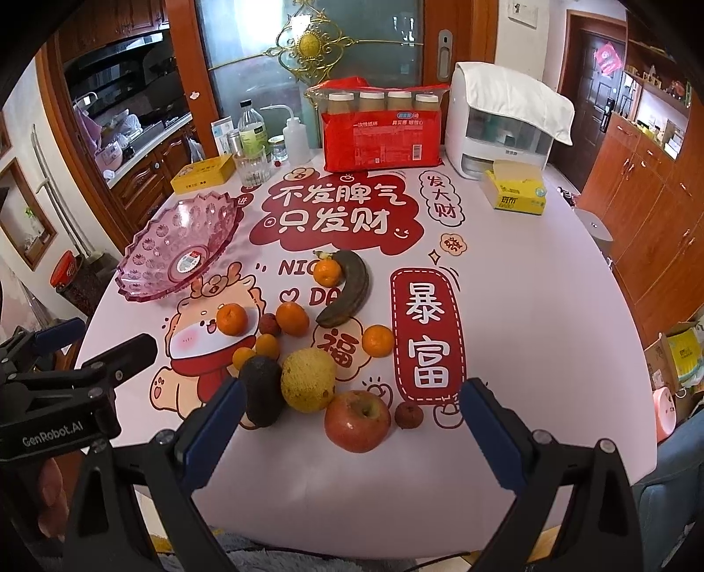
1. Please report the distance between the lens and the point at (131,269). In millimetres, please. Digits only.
386
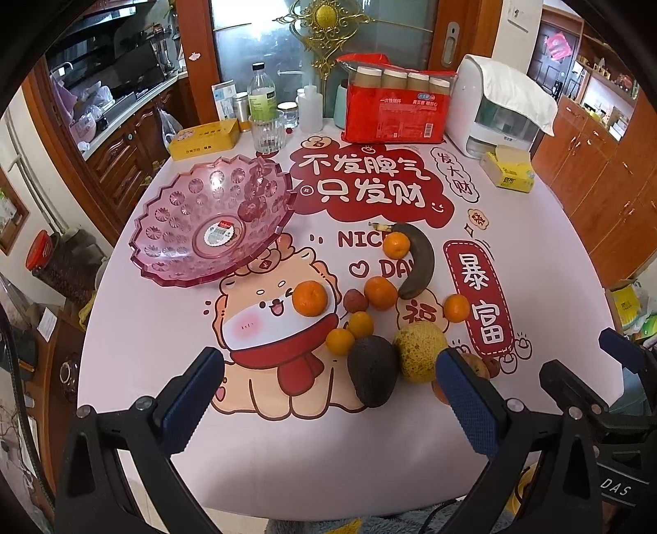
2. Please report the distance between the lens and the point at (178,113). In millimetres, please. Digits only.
1459
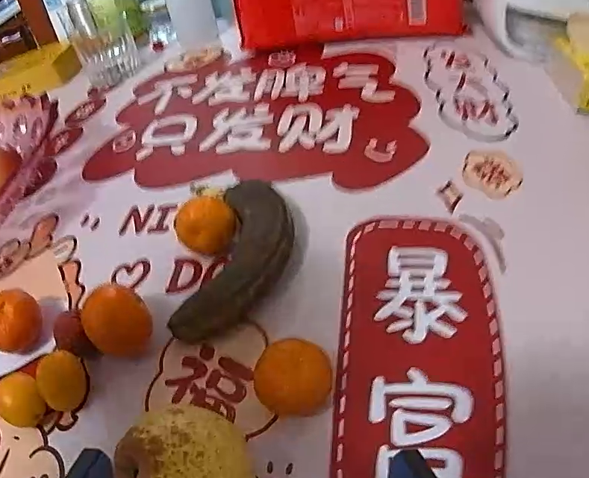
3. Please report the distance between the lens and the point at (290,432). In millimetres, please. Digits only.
219
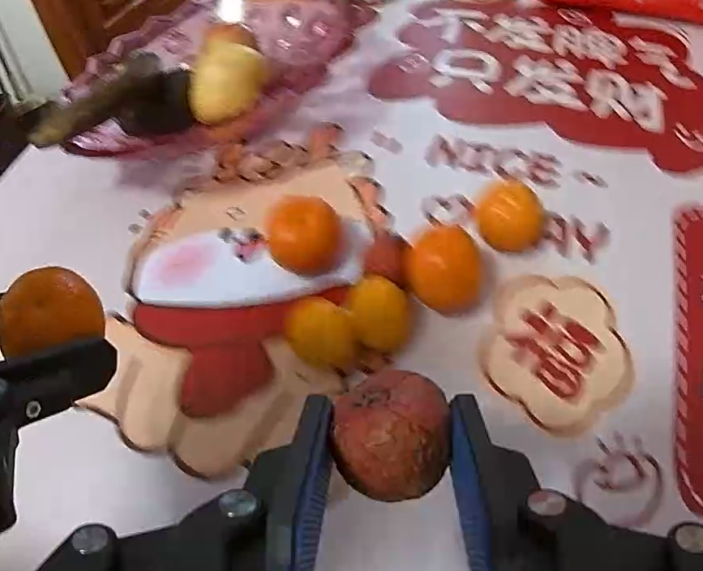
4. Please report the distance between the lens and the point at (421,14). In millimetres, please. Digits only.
486
